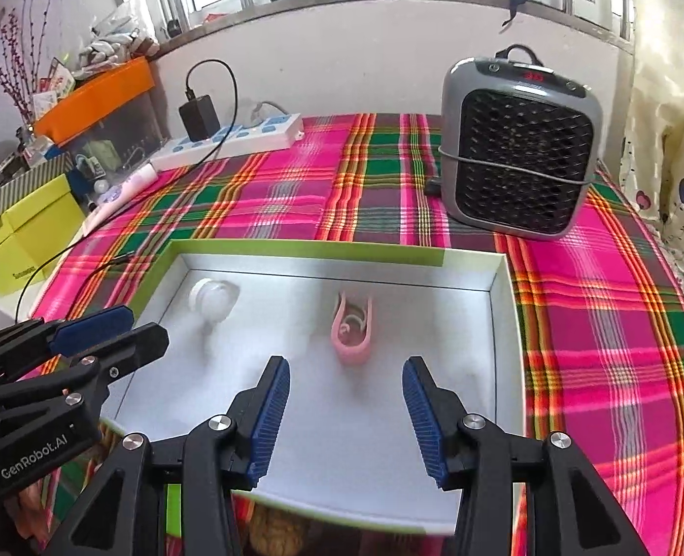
**Question:** What's the distance from my viewpoint to pixel (x=320, y=495)? Reply in plain English.
**Answer:** The z-distance from the camera to pixel (x=320, y=495) is 121 mm.

**Question:** Which one is more in the foreground, pixel (x=470, y=178) or pixel (x=372, y=409)? Reply in plain English.
**Answer:** Weighing pixel (x=470, y=178) against pixel (x=372, y=409) for camera distance, the nearer is pixel (x=372, y=409).

**Question:** Where along the depth axis is pixel (x=573, y=125), counting from the camera? Reply in plain English.
**Answer:** The photo places pixel (x=573, y=125) at a depth of 129 mm.

**Question:** What distance separates pixel (x=450, y=454) from the camera? Reply in plain English.
**Answer:** The range from the camera to pixel (x=450, y=454) is 66 mm.

